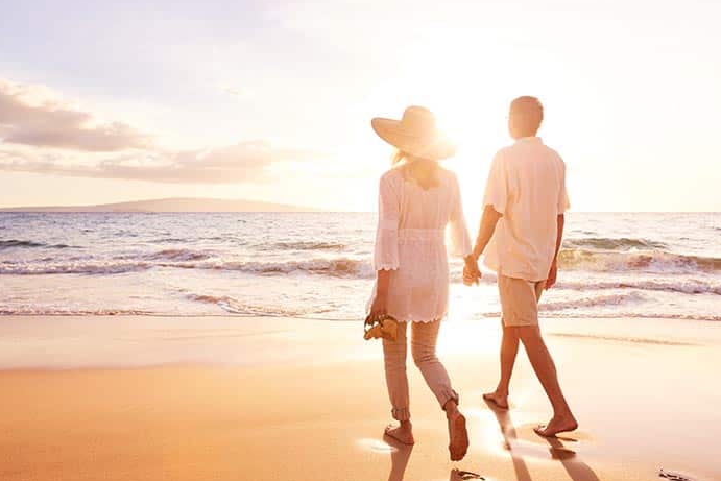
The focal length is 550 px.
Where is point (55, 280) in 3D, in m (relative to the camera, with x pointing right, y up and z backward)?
(-7.44, -0.97, -13.67)

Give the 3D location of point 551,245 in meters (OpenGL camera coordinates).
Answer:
(1.31, -0.04, -3.75)

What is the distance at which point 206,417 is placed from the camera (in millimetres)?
4107

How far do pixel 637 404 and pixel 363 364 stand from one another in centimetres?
253

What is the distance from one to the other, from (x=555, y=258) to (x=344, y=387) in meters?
2.14

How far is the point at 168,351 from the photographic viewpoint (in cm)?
621

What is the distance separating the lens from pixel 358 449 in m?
3.49

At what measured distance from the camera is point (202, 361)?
575 cm

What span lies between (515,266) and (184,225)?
4890cm

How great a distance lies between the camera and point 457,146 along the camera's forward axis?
3261 mm

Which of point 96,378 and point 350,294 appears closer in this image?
point 96,378

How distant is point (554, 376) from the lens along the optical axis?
3581 millimetres

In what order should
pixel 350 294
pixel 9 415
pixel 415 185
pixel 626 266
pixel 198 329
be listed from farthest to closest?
1. pixel 626 266
2. pixel 350 294
3. pixel 198 329
4. pixel 9 415
5. pixel 415 185

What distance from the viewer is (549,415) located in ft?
13.4

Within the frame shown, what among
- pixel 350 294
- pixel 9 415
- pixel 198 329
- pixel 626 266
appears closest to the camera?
pixel 9 415

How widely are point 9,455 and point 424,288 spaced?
2.74 meters

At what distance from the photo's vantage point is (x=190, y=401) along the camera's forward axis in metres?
4.48

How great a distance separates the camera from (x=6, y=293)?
1112 centimetres

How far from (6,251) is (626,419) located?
30391mm

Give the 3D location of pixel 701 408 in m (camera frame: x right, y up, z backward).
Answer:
(2.64, -1.30, -4.20)

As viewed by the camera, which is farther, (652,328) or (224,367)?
(652,328)

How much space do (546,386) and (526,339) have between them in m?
0.32

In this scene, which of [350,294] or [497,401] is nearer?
[497,401]
